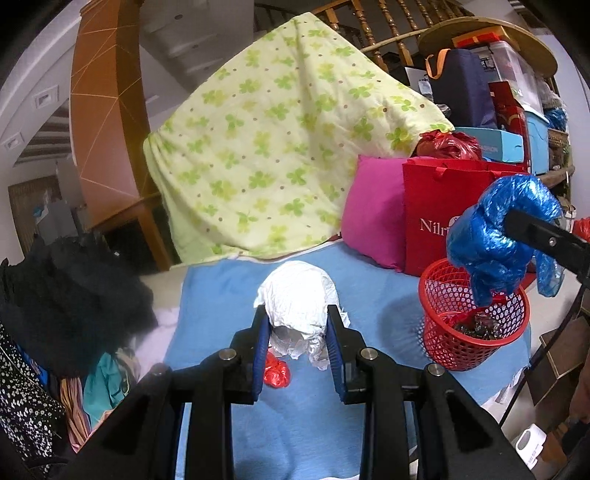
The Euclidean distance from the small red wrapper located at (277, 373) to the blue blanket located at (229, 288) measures 460mm.
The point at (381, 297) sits 569mm from the camera.
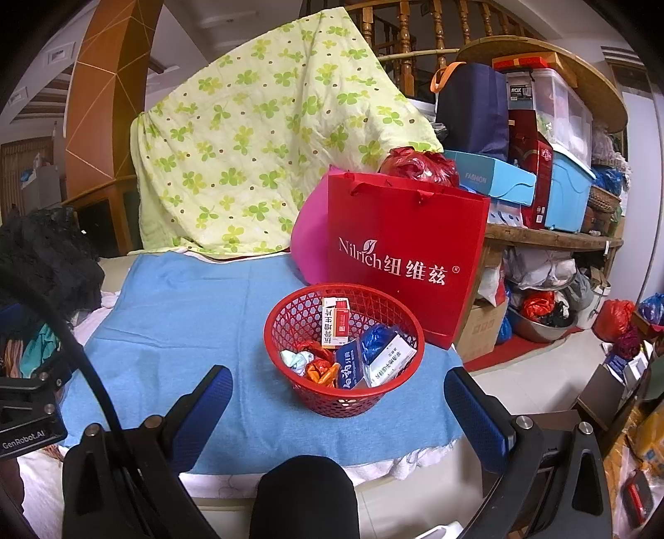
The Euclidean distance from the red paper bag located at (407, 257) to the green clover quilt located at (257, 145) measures 1012mm.
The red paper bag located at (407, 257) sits 465mm from the camera.
